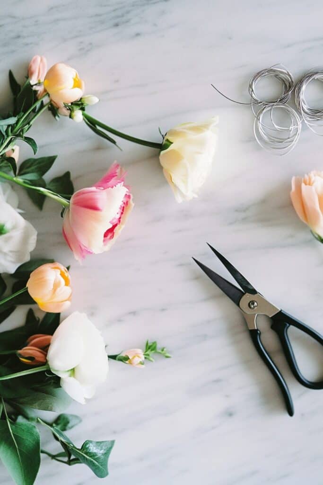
1. What's the z-distance of the coil of silver wire located at [271, 112] from the camera? I need it in cm.
69.8 centimetres.
2. What's the spatial distance between the white rose located at [78, 357] and the green stem located at [120, 133]? I need it in cm.
19.9 centimetres.
3. Determine whether the black scissor handle located at [272, 369] is positioned at a distance of less than 32 centimetres from the camera.
Nope.
4. Depth of the green stem located at [120, 133] from the viewer? I need it in cm.
66.7 centimetres.
5. Could you check if the white rose located at [78, 357] is closer to the camera than 200 centimetres?
Yep.
6. Estimate how far from the lens the cream colored tulip located at [188, 157] is. I need it in cm.
64.2 centimetres.
